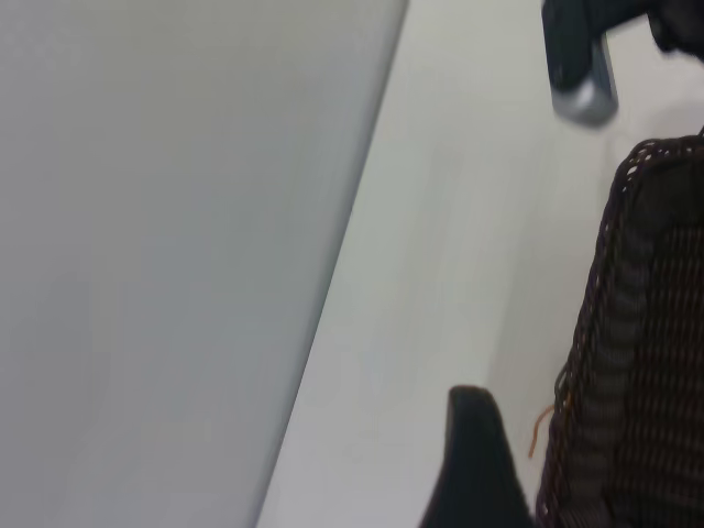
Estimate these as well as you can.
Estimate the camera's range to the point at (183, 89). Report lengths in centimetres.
approx. 57.3 cm
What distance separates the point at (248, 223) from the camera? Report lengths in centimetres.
approx. 66.2 cm
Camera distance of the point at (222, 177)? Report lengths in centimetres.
approx. 62.5 cm
